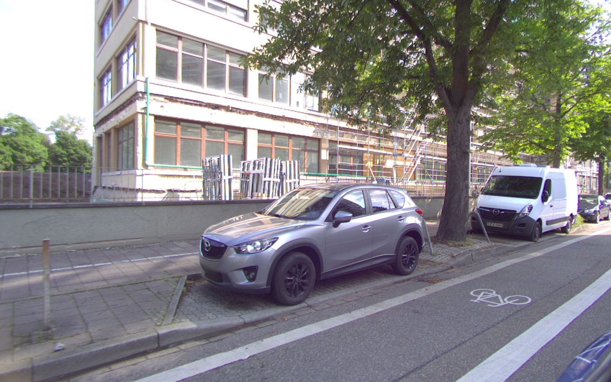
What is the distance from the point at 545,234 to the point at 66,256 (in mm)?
14182

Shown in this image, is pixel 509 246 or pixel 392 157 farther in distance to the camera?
pixel 392 157

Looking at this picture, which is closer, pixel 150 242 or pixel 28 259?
pixel 28 259

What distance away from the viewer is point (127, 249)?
7.56 metres

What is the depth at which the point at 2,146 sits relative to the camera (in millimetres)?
62533

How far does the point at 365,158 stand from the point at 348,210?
21394 mm

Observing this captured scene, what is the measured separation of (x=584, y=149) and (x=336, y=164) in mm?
15690

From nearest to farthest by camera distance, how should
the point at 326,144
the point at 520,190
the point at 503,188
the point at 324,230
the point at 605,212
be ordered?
1. the point at 324,230
2. the point at 520,190
3. the point at 503,188
4. the point at 605,212
5. the point at 326,144

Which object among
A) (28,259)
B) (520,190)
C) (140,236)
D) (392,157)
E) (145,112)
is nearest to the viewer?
(28,259)

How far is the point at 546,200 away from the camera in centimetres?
1125

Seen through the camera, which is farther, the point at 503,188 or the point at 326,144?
the point at 326,144

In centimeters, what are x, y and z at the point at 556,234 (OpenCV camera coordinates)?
(915, 151, 1251)

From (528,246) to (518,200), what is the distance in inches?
64.8

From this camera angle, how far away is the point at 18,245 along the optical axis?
6623 millimetres

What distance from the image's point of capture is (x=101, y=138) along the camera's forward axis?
75.3 feet

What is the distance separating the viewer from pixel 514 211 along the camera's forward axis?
1077 centimetres

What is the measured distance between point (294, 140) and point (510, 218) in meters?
15.6

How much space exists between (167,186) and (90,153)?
39.3ft

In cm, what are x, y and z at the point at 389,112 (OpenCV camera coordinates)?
(314, -282, 1284)

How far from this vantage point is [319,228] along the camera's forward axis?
16.4 ft

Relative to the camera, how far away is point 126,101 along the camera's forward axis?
16.4 meters

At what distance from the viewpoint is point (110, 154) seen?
20708 mm

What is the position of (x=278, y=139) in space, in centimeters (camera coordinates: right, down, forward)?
(-183, -337, 2326)
